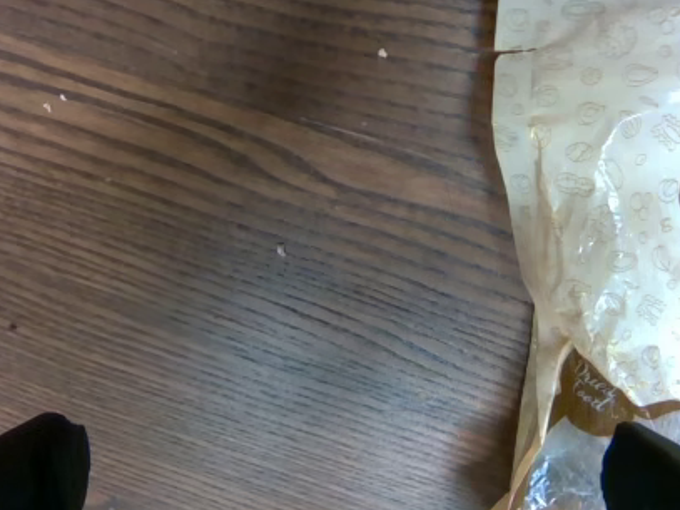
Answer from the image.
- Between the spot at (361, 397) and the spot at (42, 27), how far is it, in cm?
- Around 14.5cm
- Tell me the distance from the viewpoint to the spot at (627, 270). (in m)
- Around 0.123m
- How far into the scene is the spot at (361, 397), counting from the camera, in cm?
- Around 17.9cm
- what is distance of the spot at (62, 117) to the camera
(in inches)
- Around 6.2in
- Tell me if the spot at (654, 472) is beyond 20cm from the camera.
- No
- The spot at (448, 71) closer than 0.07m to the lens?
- No
